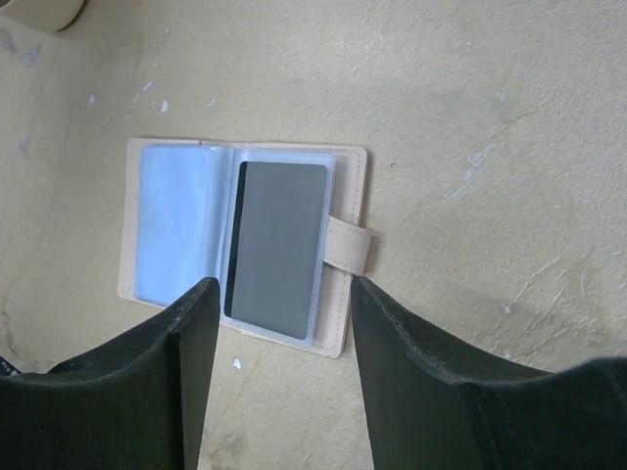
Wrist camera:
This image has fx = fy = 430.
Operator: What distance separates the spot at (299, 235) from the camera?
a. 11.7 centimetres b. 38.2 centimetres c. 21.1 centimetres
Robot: c. 21.1 centimetres
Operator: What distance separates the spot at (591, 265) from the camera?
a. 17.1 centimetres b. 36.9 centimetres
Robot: a. 17.1 centimetres
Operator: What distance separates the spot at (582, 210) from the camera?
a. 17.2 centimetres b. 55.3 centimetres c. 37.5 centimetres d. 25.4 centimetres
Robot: a. 17.2 centimetres
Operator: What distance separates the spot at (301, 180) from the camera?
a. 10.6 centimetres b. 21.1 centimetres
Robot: b. 21.1 centimetres
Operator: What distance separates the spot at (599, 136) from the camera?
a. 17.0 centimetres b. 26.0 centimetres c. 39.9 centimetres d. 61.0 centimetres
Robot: a. 17.0 centimetres
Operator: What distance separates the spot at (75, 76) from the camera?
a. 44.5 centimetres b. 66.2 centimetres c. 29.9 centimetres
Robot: c. 29.9 centimetres
